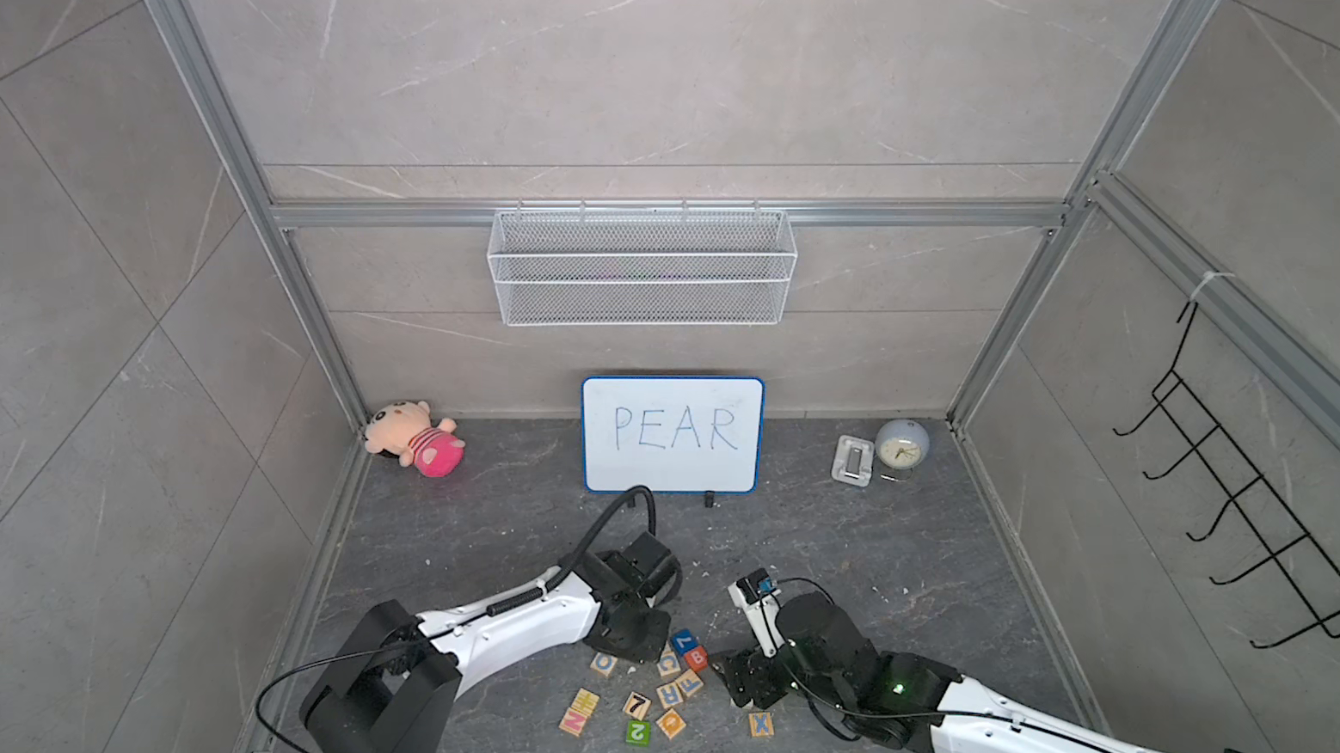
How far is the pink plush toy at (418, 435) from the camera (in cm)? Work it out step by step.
Physical span ≈ 19.1 cm
Edge pixels: (369, 414), (467, 456)
Span in the image = sqrt((467 - 369)^2 + (456 - 414)^2) = 107 px
Focal length ≈ 630 px
Distance = focal length * physical span / span in the image = 630 * 19.1 / 107 = 112.5 cm
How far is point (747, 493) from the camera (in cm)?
109.9
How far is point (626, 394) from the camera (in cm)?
101.7
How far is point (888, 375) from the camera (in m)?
1.196
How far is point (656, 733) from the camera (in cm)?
85.1
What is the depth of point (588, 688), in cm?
88.7
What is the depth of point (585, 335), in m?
1.137
